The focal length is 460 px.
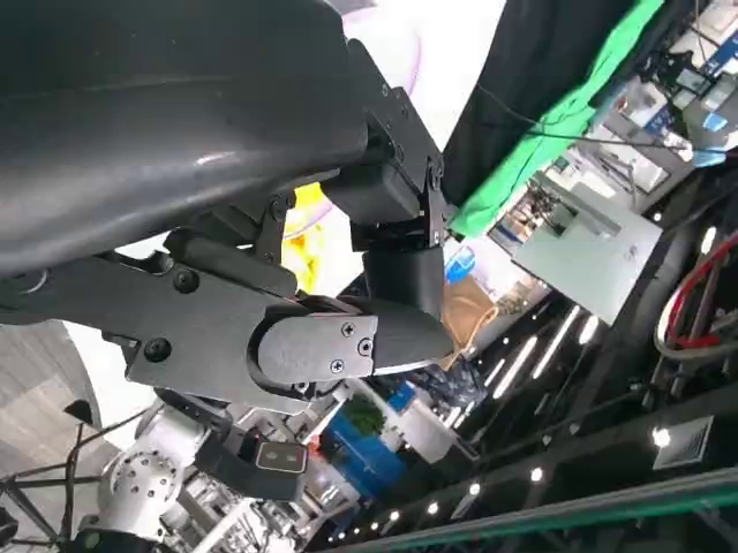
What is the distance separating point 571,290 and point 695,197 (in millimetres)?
4530

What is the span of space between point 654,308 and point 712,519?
2.282 meters

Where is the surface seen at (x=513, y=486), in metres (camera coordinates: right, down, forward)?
(1.203, 1.821, 3.922)

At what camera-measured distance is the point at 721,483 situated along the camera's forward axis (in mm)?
2101

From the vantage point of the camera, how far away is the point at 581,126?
1.170 m

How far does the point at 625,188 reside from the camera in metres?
4.914

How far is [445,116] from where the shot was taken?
2.016 ft

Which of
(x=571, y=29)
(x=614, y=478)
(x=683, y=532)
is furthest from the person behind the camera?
(x=614, y=478)

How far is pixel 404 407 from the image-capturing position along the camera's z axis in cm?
523.8

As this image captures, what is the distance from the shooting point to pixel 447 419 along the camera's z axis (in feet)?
17.222

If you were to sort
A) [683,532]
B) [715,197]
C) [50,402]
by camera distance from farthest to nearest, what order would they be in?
1. [715,197]
2. [683,532]
3. [50,402]

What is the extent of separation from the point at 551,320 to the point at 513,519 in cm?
242.5

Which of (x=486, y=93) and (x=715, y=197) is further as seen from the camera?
(x=715, y=197)

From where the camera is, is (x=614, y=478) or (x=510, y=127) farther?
(x=614, y=478)

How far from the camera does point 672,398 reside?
3.213 m

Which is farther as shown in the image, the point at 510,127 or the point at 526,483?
the point at 526,483

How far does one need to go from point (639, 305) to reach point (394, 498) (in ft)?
11.185

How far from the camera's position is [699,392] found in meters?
3.160

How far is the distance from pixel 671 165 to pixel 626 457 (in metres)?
3.408

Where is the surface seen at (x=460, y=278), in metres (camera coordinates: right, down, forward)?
(0.266, 0.000, 1.418)

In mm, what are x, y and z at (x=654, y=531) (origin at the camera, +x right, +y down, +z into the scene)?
(1587, 1449, 2550)

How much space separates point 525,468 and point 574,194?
10.266ft

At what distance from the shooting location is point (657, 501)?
92.86 inches
